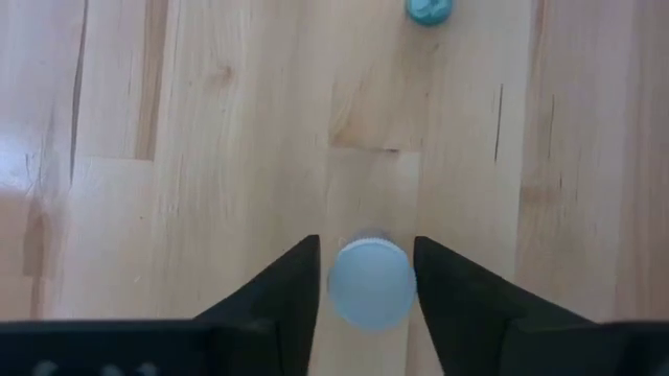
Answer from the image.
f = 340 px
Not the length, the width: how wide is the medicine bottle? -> 2.7 cm.
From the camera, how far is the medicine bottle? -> 9.7 cm.
